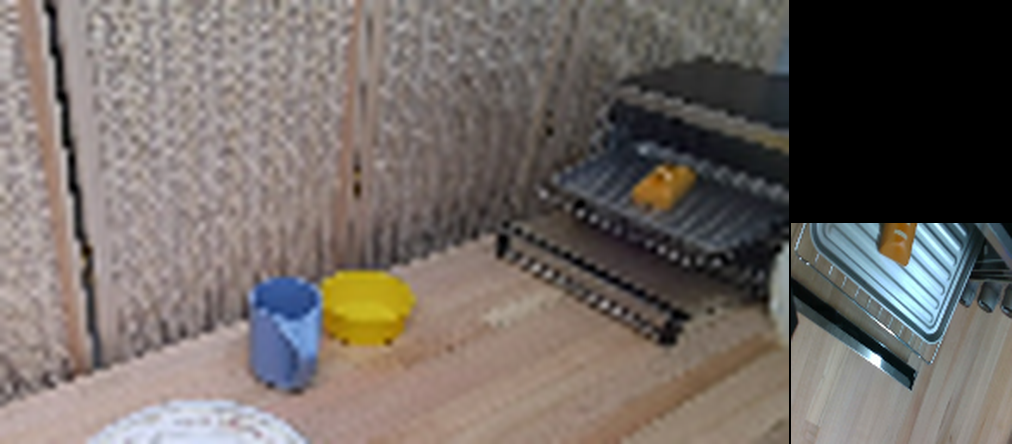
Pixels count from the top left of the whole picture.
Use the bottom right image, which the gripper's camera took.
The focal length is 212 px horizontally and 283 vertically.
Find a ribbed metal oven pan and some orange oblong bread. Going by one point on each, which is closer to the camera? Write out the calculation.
Ribbed metal oven pan: at (921, 287), depth: about 38.4 cm
Orange oblong bread: at (897, 241), depth: about 33.7 cm
Comparison: 33.7 < 38.4
Answer: orange oblong bread
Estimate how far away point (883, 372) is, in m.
0.474
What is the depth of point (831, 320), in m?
0.416
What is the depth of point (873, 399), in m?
0.474
